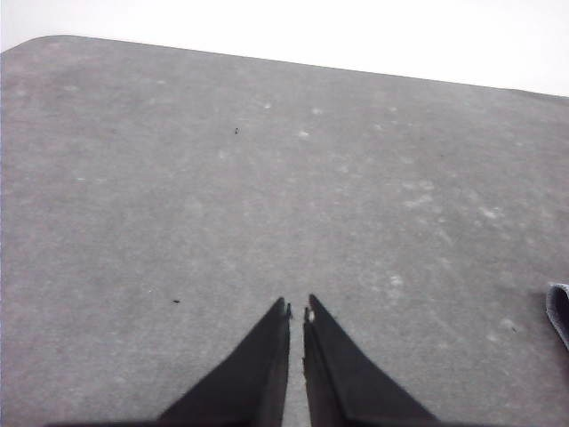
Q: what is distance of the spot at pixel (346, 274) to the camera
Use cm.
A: The camera is 29.7 cm from the spot at pixel (346, 274).
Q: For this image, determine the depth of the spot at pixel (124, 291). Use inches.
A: 10.2 in, roughly.
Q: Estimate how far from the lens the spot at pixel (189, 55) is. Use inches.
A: Roughly 26.1 in from the viewpoint.
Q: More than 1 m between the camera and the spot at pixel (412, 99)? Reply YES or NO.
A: NO
